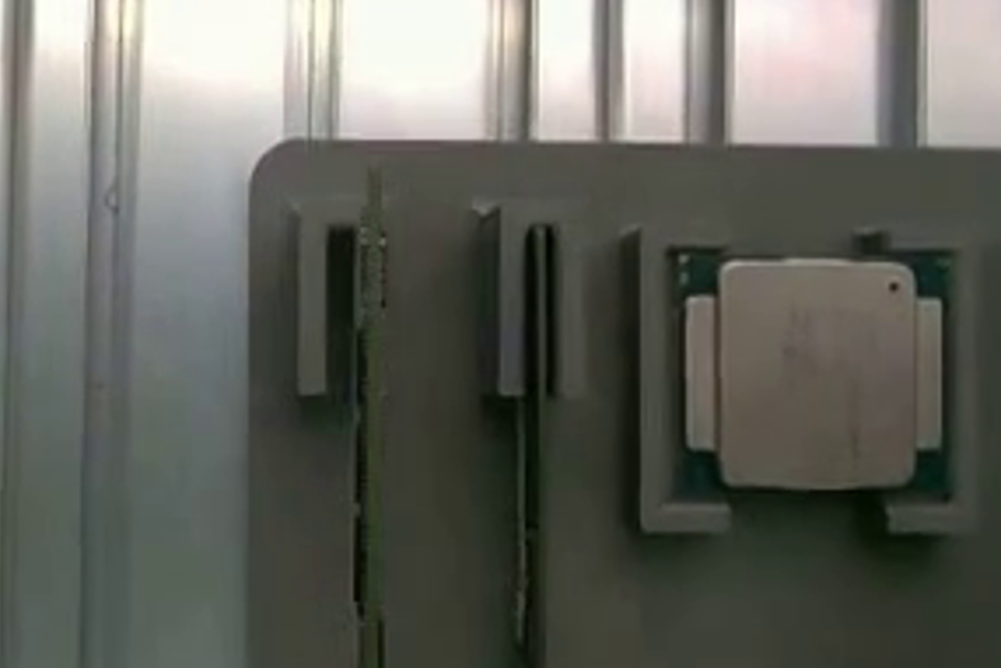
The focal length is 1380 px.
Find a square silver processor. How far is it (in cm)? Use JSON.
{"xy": [813, 407], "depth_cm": 25.7}
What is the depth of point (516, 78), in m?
0.280
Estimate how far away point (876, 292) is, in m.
0.257
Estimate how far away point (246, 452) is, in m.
0.272
